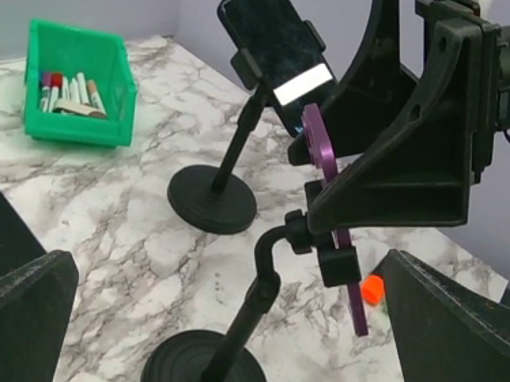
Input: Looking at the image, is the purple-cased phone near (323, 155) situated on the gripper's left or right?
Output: Right
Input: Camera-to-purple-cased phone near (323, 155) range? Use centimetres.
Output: ~29.0 centimeters
